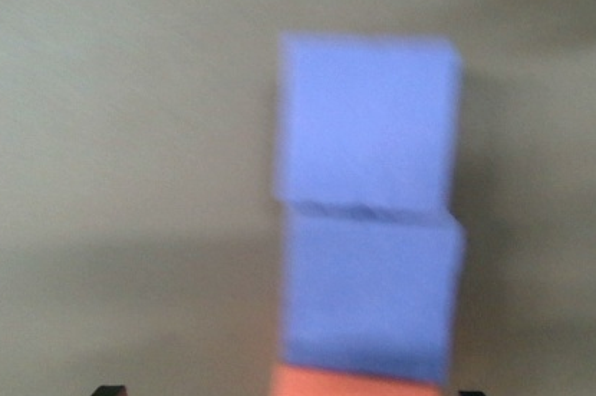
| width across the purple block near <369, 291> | 6.3 centimetres |
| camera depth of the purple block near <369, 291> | 20.4 centimetres |
